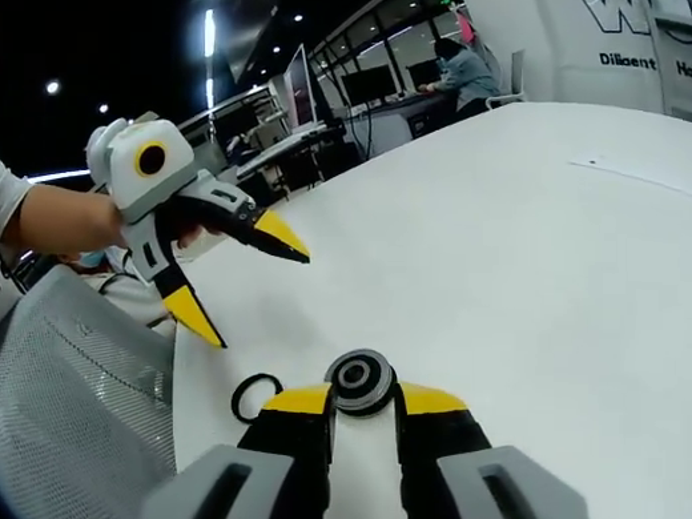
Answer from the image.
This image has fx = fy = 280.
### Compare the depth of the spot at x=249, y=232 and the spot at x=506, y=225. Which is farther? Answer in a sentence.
My answer is the spot at x=506, y=225.

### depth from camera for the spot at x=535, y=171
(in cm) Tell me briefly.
Estimated at 31.0 centimeters.

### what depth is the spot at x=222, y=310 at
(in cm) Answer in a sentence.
I'd say 31.2 centimeters.

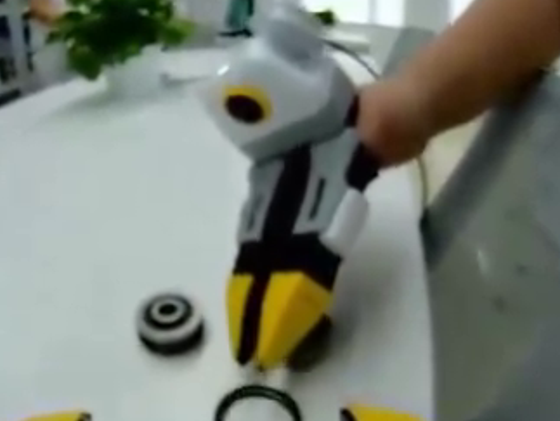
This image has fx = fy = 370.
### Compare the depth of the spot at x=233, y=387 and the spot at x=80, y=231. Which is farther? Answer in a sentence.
My answer is the spot at x=80, y=231.

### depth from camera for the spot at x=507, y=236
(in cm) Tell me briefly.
Estimated at 25.9 centimeters.

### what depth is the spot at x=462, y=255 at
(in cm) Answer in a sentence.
I'd say 30.3 centimeters.

